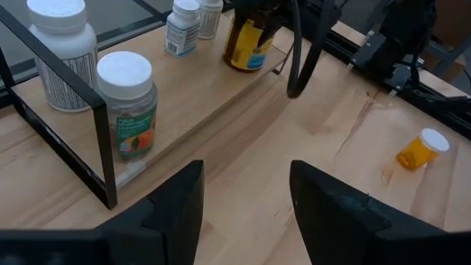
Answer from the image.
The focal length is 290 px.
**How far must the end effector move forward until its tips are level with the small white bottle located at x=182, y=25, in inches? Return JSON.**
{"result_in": 14.5}

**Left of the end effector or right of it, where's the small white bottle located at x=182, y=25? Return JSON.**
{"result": "left"}

